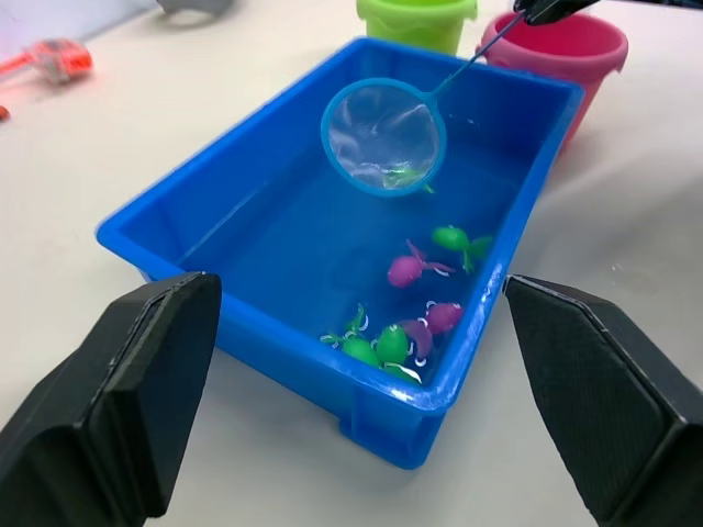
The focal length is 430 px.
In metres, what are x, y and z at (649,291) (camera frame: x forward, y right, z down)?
(0.289, 0.204, 0.020)

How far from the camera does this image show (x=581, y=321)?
7.2cm

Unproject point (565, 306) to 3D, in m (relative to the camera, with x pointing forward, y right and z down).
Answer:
(0.077, 0.039, 0.008)

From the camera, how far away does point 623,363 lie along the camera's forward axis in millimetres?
63

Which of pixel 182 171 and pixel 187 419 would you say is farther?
pixel 182 171

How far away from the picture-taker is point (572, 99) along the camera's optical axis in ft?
1.00

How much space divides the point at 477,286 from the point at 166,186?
177 mm

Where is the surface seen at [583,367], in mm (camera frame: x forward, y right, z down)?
(71, 39, 17)

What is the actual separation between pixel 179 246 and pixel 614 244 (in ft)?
1.01

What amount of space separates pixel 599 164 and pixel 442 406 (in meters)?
0.33

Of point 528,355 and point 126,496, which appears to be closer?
point 126,496

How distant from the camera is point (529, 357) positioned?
0.293 ft

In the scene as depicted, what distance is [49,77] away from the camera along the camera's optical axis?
0.50 meters

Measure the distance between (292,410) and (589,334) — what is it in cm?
18.6

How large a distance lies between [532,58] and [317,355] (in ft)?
0.98

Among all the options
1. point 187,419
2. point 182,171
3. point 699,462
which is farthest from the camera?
point 182,171

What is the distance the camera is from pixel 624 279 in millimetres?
297

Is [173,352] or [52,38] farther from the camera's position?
[52,38]

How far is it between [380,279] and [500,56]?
0.22 meters

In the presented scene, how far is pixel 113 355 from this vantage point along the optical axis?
0.06 meters

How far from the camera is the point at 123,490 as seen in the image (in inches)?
2.39

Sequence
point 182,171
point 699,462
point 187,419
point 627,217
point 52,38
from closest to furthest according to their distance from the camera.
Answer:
point 699,462 < point 187,419 < point 182,171 < point 627,217 < point 52,38

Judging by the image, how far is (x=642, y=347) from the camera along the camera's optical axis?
0.213ft
